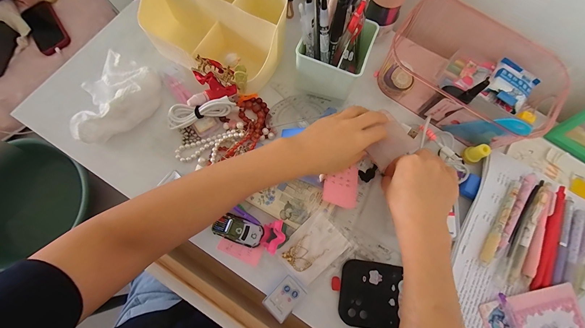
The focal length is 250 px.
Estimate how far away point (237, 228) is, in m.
0.312
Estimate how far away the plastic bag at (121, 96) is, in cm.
35.0
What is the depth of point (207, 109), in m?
0.335
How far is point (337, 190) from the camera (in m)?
0.326
